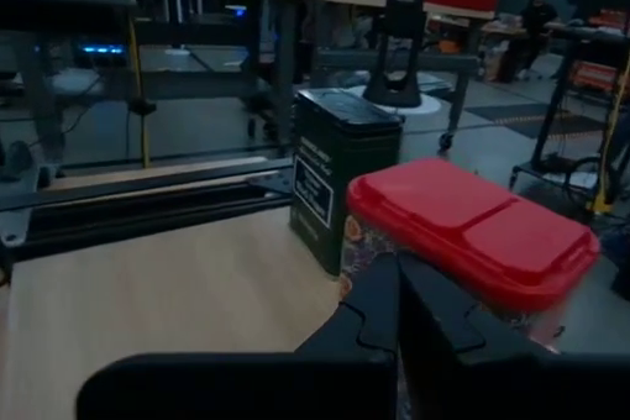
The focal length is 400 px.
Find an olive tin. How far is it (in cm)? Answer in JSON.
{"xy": [342, 172], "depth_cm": 17.8}
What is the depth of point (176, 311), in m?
0.173
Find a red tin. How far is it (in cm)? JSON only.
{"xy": [471, 242], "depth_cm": 10.2}
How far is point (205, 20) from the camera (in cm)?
246.1
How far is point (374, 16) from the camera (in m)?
2.304
